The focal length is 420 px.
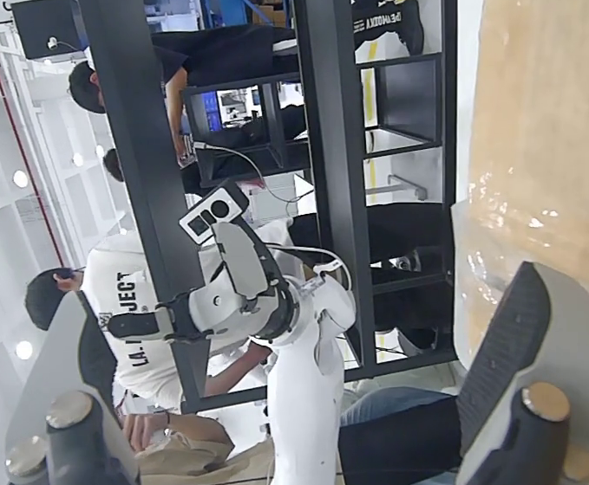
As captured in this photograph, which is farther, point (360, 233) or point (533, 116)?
point (360, 233)

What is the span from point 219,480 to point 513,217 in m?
0.921

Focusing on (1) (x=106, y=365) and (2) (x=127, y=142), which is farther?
(2) (x=127, y=142)

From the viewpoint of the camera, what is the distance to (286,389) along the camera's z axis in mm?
465

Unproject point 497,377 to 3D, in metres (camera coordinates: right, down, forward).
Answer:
(0.041, 0.029, 0.083)

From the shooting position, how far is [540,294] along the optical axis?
8.5cm

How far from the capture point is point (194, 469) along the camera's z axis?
918mm

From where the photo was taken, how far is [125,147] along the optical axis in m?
0.592

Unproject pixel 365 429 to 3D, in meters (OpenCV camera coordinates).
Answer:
(0.148, 0.410, 0.881)

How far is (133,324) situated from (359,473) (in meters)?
0.653

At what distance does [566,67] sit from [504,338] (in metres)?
0.101

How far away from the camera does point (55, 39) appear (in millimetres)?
2979

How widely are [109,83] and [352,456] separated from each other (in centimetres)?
79.4

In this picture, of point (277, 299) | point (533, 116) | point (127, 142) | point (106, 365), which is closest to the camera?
point (106, 365)

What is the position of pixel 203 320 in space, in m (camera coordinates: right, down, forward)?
(-0.081, 0.072, 0.366)

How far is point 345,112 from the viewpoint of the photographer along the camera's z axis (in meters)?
0.600

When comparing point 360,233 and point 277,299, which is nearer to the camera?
point 277,299

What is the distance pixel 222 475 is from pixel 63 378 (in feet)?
3.109

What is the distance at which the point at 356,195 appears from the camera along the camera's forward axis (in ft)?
2.107

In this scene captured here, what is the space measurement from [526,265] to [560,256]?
0.225ft

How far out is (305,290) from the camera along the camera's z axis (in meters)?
0.440

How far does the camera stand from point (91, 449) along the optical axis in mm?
72

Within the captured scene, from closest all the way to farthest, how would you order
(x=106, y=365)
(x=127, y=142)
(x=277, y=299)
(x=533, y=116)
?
(x=106, y=365), (x=533, y=116), (x=277, y=299), (x=127, y=142)
